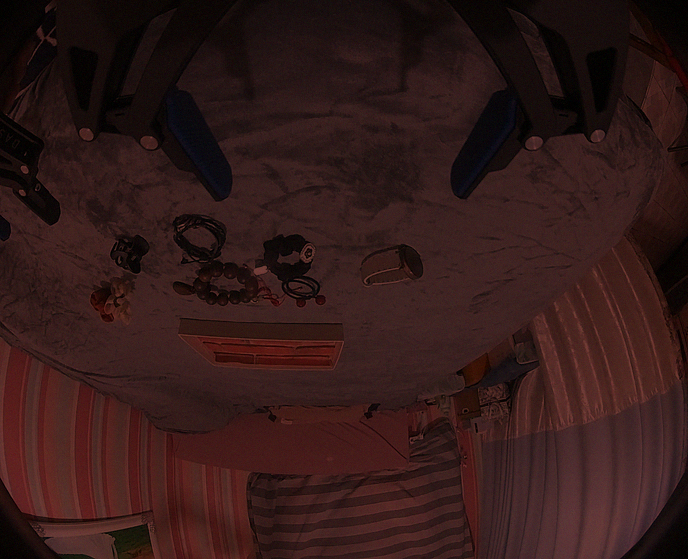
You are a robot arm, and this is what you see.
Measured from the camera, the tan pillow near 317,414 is 1.712 metres away.
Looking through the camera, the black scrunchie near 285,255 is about 0.295 metres away.
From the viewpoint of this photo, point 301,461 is 1.700 metres away.
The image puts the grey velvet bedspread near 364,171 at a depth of 0.225 metres.
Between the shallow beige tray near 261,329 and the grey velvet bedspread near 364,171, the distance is 0.358 metres.
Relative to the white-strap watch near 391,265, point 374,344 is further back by 0.302 metres.
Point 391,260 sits 0.317 metres from the camera.
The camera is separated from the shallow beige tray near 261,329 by 0.473 metres.
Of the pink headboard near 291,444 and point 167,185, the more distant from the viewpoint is the pink headboard near 291,444.
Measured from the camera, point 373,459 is 1.749 metres away.
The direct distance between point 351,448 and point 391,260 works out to 2.004 metres.
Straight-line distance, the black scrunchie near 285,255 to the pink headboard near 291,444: 2.004 metres.
